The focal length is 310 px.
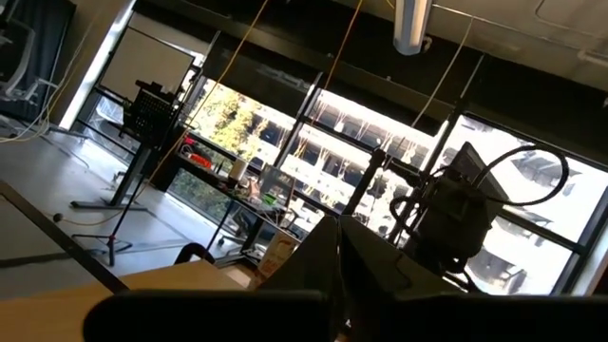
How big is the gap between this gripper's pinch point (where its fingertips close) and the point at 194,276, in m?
0.500

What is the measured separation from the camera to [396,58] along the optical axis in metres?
3.197

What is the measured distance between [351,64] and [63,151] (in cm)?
350.1

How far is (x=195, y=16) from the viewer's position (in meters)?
3.825

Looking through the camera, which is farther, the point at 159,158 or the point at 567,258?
the point at 567,258

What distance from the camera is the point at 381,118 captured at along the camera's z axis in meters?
3.377

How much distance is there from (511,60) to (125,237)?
379.0cm

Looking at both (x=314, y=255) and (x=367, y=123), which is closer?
(x=314, y=255)

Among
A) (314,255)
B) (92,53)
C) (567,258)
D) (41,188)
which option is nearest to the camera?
(314,255)

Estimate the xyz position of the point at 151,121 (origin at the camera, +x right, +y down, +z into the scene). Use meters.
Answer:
(-1.233, -0.422, 2.428)

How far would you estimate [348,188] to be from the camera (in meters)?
3.419

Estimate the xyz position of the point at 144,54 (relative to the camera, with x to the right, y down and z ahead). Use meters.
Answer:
(-2.067, -1.528, 3.891)

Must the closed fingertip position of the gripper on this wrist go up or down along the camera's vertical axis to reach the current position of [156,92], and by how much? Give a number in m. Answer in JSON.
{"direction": "up", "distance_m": 0.663}

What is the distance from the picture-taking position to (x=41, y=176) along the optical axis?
2744mm

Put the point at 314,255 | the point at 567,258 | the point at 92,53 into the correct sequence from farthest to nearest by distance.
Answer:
the point at 92,53
the point at 567,258
the point at 314,255

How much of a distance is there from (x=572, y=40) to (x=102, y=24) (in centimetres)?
484.8

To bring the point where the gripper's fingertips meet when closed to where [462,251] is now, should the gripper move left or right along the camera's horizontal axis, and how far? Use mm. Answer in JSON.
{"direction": "right", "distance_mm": 147}

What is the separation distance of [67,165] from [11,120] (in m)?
0.885

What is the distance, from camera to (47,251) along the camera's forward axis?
1845 mm

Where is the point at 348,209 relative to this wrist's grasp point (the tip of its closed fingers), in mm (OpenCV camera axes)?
(177, 140, 1289)

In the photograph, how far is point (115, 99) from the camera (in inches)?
150.08

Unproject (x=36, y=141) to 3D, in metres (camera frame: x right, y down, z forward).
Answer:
(-3.123, -0.384, 3.514)

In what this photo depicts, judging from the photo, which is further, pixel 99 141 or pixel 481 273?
pixel 99 141

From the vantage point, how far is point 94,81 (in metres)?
3.857

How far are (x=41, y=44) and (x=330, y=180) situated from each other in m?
3.507

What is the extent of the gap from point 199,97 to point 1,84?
183.3 cm

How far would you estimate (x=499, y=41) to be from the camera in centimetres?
271.0
